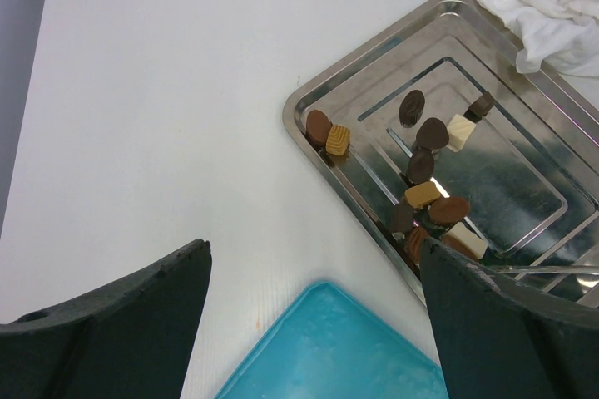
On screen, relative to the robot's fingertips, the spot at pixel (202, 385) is lower.
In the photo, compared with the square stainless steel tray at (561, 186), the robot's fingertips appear lower.
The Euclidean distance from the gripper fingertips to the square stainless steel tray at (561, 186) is 31.1 centimeters.
